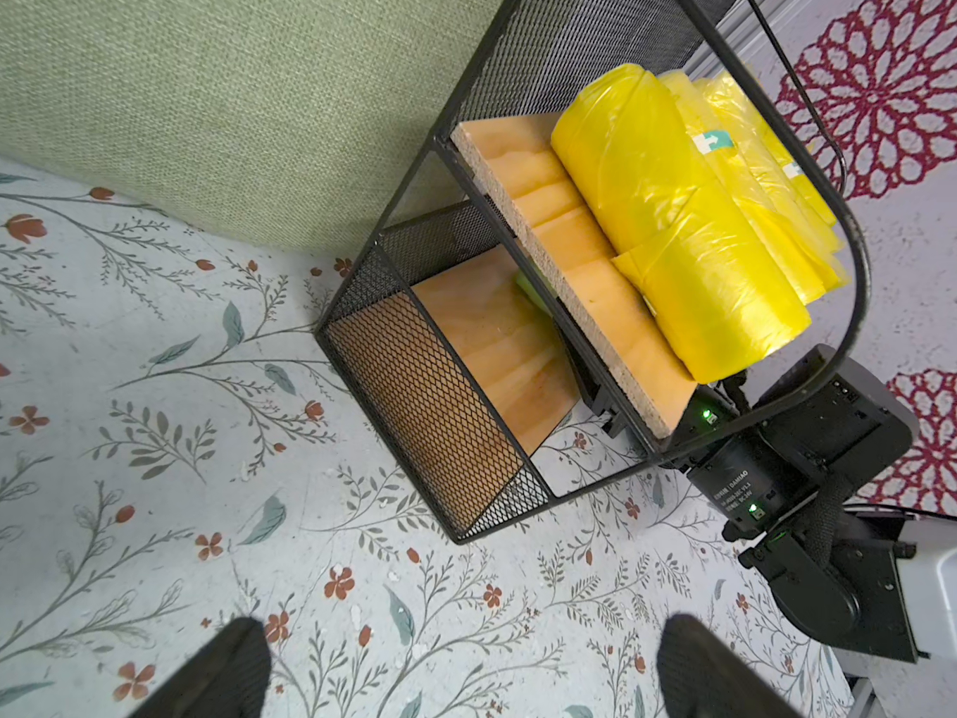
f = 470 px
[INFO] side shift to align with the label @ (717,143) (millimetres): right 123
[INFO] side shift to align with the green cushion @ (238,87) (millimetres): left 97
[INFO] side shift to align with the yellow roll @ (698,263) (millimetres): right 93
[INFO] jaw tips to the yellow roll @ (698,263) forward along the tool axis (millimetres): 132
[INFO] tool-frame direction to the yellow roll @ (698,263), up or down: up
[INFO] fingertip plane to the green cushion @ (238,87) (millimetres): 161
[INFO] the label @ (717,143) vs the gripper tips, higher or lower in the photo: higher
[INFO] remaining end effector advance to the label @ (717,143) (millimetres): 201
